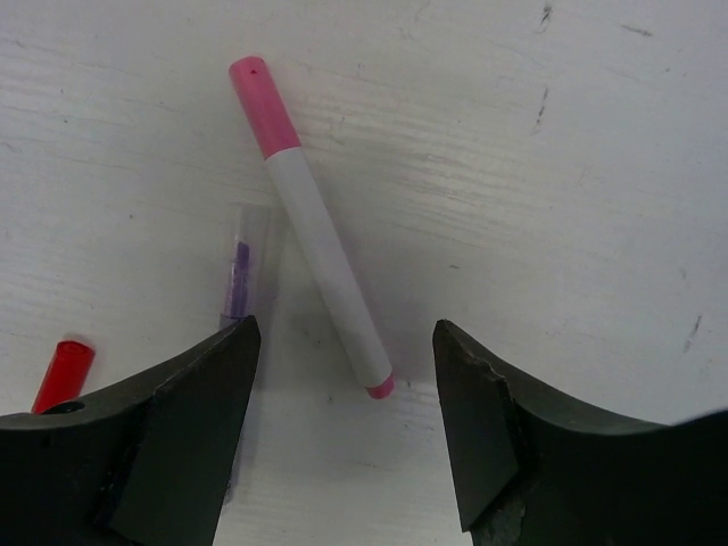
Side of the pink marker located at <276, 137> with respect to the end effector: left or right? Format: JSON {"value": "left"}
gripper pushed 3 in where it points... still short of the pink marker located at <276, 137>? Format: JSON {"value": false}
